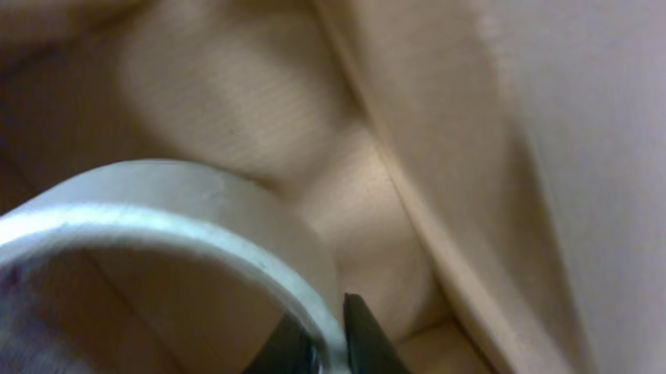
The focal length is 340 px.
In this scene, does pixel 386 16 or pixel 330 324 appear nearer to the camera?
pixel 330 324

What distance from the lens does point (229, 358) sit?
0.16 m

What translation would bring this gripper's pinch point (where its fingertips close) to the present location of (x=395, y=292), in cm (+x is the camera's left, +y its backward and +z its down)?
(-3.2, -6.6, 1.6)

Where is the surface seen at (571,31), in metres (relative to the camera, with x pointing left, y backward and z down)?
(-0.101, -0.139, -0.064)

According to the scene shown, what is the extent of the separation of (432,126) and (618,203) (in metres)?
0.10

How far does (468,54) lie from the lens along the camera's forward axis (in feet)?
0.45

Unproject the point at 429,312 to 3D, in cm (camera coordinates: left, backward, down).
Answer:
(-4.9, -16.6, 6.3)

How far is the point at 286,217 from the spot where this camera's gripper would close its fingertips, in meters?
0.06

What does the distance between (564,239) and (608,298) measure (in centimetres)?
4.9

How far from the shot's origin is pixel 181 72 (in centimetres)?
12.7

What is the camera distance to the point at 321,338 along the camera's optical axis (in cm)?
7.4

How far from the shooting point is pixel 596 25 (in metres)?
0.14

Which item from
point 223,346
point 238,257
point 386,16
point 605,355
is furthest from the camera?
point 605,355

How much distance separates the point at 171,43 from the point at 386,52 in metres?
0.08

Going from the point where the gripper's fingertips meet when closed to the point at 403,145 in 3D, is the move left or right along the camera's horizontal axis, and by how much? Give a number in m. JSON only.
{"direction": "right", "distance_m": 0.031}

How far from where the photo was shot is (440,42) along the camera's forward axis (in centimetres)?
13.4

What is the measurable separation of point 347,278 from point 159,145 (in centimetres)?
9.8

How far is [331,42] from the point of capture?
0.426ft

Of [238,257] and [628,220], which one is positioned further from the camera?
[628,220]

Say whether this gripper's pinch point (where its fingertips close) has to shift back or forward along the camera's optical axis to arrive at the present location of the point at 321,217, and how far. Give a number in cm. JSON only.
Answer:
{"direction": "forward", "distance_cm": 5.3}

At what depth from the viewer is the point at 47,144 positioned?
12.9cm

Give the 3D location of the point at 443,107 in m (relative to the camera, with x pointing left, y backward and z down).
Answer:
(-0.048, -0.141, -0.033)

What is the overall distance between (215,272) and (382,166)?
0.09 metres

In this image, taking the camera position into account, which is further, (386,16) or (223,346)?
(223,346)

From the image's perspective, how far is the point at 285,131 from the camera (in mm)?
136

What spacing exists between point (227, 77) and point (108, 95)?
0.04 metres

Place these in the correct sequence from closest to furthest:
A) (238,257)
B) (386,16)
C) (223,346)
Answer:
(238,257), (386,16), (223,346)
